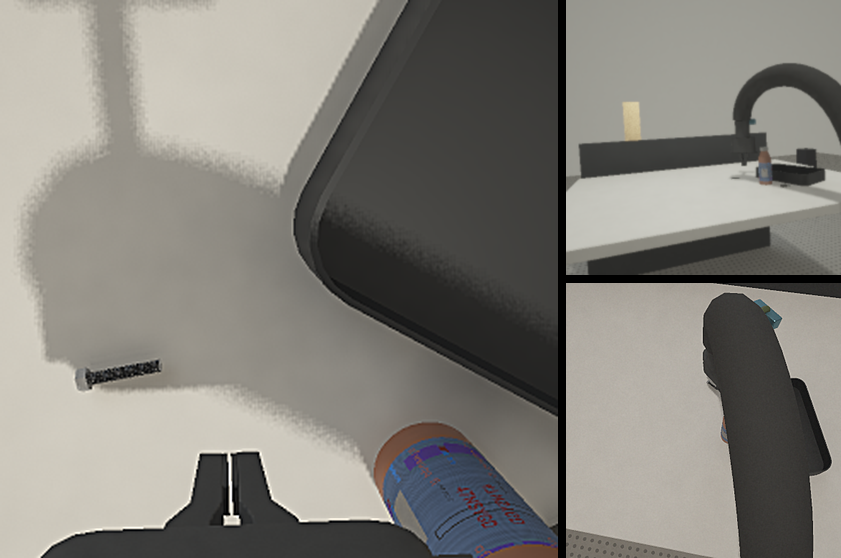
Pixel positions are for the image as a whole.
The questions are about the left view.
the spot at pixel (53, 29) or the spot at pixel (297, 369) nearer to camera -> The spot at pixel (53, 29)
Range to the bolt near (115, 374)? No need to be exact. Say it as you would aloud. -> Twenty-three centimetres
Distance, the spot at pixel (469, 163) to the bolt near (115, 374)? No need to be exact. Say it as you would aloud. -> Eighteen centimetres
What's the distance between the spot at pixel (53, 29) and the spot at pixel (529, 446)? No need to be exact. Say it as you would aloud. -> Twenty-eight centimetres
How far back from the lens is the spot at pixel (166, 26)? No need to be exact. Say it as you would aloud. -> Twenty-one centimetres
How far away does the spot at pixel (111, 33) sit from the point where this was shot? No need to be exact. Say it as you would aloud. -> Twenty-one centimetres
Give me the depth of the spot at pixel (529, 446). No need to be exact. Say it as you would aloud. -> Twenty-seven centimetres
What is the true 3D distance from the spot at pixel (297, 369) to the spot at pixel (111, 33)? No need to be exact. Say it as you would aloud. -> Sixteen centimetres
